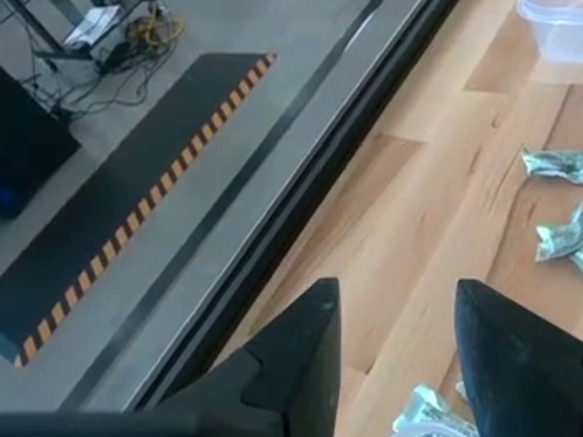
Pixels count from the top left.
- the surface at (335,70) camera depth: 2079 millimeters
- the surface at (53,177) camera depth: 2474 millimeters
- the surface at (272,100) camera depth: 2140 millimeters
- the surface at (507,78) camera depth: 366 millimeters
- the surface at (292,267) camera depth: 353 millimeters
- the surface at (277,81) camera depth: 2204 millimeters
